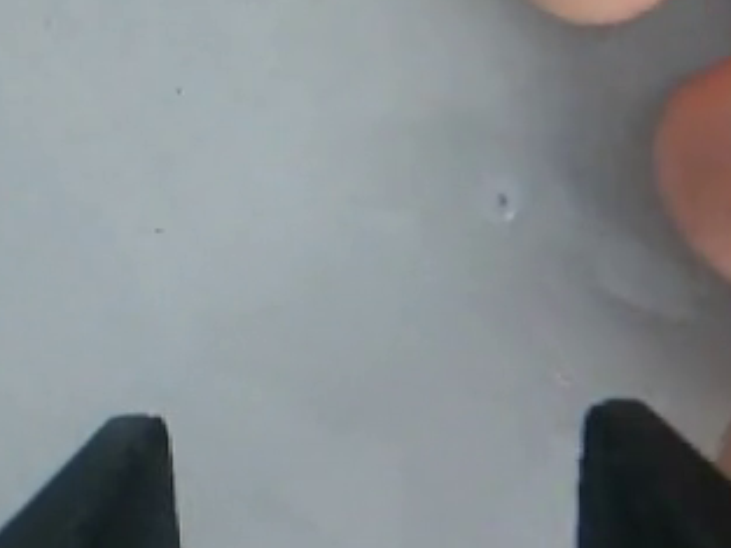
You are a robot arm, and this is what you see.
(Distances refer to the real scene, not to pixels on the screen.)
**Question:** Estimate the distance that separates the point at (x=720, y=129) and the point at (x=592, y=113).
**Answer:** roughly 4.2 cm

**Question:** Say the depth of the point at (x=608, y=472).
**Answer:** roughly 10.8 cm

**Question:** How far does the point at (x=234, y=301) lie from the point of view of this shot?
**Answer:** roughly 21.6 cm

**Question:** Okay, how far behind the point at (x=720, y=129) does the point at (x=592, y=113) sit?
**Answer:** roughly 4.0 cm

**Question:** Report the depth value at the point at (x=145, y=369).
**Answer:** roughly 21.9 cm

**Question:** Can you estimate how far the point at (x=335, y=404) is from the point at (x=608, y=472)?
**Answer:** roughly 11.4 cm

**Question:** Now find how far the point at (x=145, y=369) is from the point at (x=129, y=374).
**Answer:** roughly 0.3 cm

